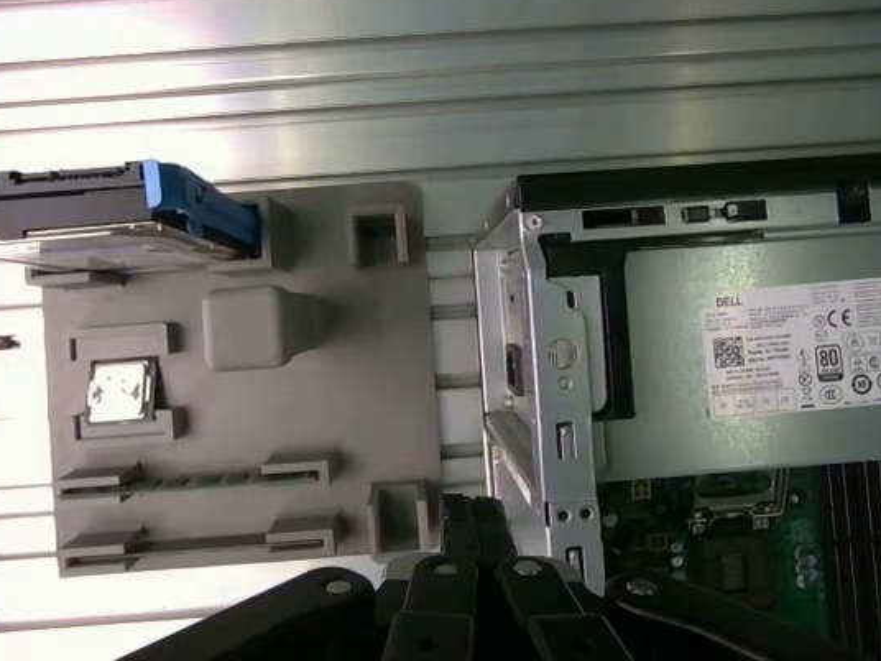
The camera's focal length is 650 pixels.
### Could a parallel gripper set to 3 inches close around the small square silver processor chip at column 120, row 397? True or false?
true

